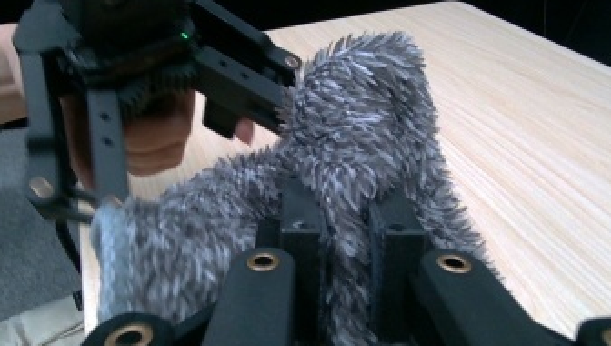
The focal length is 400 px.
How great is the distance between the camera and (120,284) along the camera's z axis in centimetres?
8.1

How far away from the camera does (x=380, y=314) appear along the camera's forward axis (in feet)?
0.26

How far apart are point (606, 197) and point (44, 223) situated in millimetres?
1382

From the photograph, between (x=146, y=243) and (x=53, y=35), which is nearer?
(x=146, y=243)

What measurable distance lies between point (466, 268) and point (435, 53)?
0.50 m

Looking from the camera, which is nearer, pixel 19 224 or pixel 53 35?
pixel 53 35

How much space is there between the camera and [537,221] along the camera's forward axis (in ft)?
0.98

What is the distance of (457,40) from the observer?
54.3 centimetres

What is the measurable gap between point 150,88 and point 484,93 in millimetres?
382

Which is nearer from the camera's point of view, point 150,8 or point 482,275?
point 482,275

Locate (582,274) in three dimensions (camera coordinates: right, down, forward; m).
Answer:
(0.182, 0.066, 0.263)

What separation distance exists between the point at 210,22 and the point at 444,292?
0.15 meters

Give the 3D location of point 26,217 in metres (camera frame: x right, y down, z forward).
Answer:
(-0.880, 0.141, 1.218)

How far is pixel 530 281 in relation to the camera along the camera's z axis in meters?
0.26

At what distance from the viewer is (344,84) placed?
0.09 metres

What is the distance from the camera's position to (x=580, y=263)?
10.62 inches

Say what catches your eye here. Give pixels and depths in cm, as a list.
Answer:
- furry cloth (357, 122): 9.1 cm

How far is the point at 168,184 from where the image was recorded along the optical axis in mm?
319
